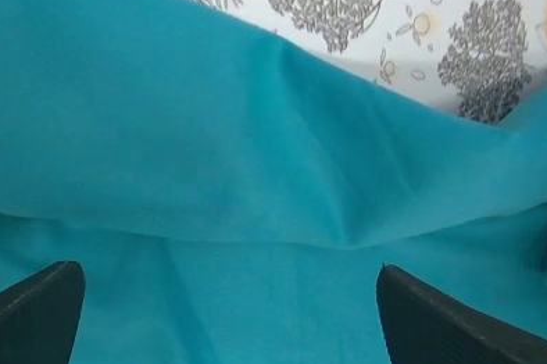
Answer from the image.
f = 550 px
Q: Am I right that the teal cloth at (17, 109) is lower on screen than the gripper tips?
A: No
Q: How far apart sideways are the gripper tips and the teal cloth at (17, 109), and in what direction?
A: Left by 2.9in
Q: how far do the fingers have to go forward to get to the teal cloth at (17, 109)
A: About 2.6in
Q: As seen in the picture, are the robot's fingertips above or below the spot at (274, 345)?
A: Above
